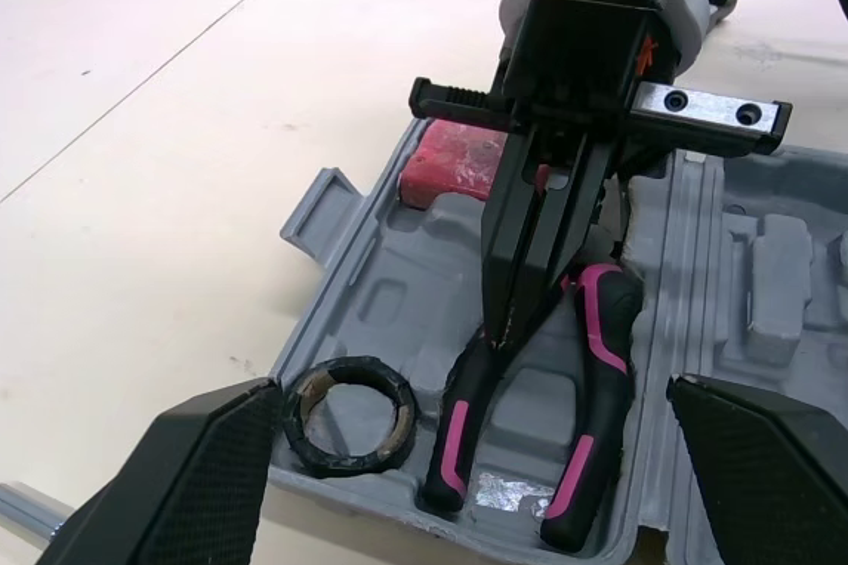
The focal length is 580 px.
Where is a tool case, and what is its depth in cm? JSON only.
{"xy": [761, 255], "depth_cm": 21.4}
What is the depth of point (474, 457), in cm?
19.3
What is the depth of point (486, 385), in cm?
18.8
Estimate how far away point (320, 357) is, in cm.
20.9
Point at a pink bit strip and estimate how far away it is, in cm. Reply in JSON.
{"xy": [573, 474], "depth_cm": 16.6}
